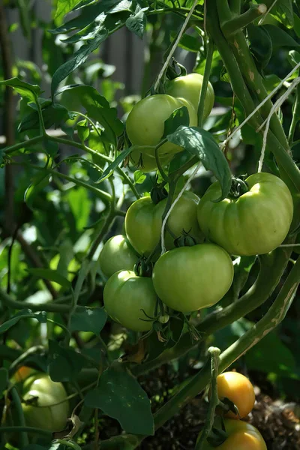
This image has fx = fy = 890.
(1) What is the maximum extent of the cluster of green tomatoes near <190, 215>?
Solution: In real life, the cluster of green tomatoes near <190, 215> is about 23.0 centimetres long.
(2) When you look at this picture and think about how far things are from the camera, which would you say is nearer, the branch near <232, 310> or the large green tomato near <248, 216>?
Solution: In the depth comparison of the branch near <232, 310> and the large green tomato near <248, 216>, the closer one is the large green tomato.
(3) Which sits in front relative to the camera, the cluster of green tomatoes near <190, 215> or the green leaf near <205, 153>?
Solution: Of the cluster of green tomatoes near <190, 215> and the green leaf near <205, 153>, the camera is closer to the green leaf.
(4) would the large green tomato near <248, 216> be more than 15 centimetres across
Solution: Nope
(5) Any idea how wide the cluster of green tomatoes near <190, 215> is?
Solution: Side to side, the width of the cluster of green tomatoes near <190, 215> is about 13.7 centimetres.
